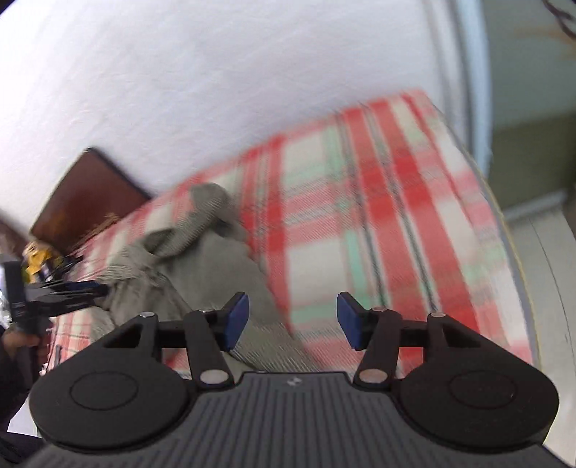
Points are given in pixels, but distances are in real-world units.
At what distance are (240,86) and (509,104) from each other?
557mm

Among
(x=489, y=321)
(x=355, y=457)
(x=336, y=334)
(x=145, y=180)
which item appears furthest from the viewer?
(x=145, y=180)

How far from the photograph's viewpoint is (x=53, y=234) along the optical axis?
0.853m

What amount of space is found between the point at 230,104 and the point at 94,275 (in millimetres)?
624

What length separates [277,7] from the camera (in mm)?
324

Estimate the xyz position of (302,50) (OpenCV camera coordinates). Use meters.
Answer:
(0.023, -0.305, 0.388)

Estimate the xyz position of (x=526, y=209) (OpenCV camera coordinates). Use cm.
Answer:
(81.6, -8.9, 68.4)

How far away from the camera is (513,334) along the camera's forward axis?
0.596 ft

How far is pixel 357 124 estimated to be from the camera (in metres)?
0.413

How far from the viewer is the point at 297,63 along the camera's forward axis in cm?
41.0

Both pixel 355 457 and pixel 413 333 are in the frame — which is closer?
pixel 355 457

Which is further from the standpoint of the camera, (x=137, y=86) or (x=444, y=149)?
(x=137, y=86)

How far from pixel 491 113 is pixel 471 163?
29.0cm

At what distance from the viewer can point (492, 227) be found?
0.240 meters

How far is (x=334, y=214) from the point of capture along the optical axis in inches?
13.91

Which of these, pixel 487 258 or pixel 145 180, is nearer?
pixel 487 258

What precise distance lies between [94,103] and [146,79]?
0.153 meters

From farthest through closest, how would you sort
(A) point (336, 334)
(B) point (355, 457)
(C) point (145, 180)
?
(C) point (145, 180)
(A) point (336, 334)
(B) point (355, 457)

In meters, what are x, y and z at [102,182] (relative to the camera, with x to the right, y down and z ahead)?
(-0.498, -0.140, 0.618)

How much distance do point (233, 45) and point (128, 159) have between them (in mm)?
385

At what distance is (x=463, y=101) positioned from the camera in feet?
1.413

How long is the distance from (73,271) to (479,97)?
1320 mm

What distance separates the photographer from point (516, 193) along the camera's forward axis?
616 mm
